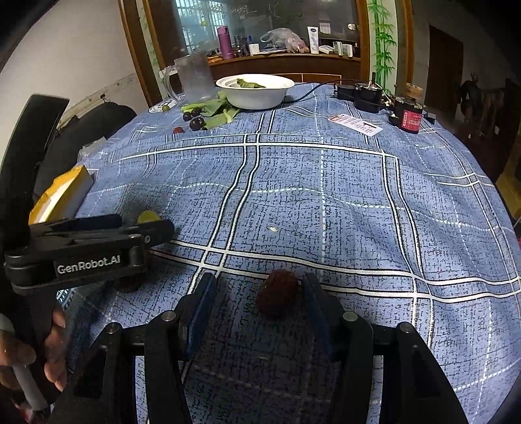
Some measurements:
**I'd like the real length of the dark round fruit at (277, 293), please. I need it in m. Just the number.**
0.031

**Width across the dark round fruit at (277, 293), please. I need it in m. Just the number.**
0.021

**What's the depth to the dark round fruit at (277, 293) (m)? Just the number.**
0.110

